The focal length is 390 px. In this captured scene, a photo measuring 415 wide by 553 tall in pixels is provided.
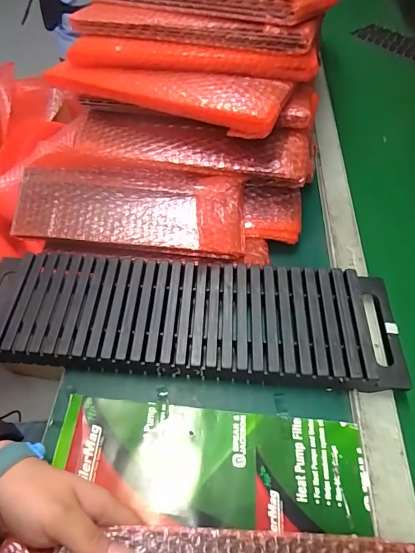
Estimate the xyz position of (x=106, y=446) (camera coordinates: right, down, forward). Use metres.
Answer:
(-0.099, 0.165, 0.368)

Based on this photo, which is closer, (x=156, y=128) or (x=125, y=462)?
(x=125, y=462)

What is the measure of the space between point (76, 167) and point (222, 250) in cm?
21.9

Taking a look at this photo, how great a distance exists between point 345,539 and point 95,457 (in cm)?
22.1

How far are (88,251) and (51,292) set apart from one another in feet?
0.23

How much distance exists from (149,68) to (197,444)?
0.42 m

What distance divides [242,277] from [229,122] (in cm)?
17.3

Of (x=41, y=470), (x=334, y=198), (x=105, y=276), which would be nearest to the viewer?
(x=41, y=470)

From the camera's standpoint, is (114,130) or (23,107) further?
(23,107)

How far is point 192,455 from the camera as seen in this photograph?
1.208 ft

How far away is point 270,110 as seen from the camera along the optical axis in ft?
1.36

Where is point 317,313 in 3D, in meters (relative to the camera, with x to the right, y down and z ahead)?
(0.117, 0.040, 0.439)

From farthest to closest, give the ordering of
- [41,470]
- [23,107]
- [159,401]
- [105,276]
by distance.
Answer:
[23,107]
[105,276]
[159,401]
[41,470]

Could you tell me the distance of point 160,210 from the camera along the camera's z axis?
47.7cm

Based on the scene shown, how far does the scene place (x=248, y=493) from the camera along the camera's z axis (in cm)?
35.0

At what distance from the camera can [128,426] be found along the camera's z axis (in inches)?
14.99

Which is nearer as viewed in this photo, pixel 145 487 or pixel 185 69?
pixel 145 487

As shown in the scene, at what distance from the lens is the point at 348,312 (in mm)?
442

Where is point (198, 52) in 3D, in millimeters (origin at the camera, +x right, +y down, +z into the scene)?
(-12, -259, 456)

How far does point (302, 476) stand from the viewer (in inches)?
14.24

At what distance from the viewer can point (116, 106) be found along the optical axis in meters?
0.49

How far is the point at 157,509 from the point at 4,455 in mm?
140

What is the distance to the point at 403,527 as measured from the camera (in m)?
0.34
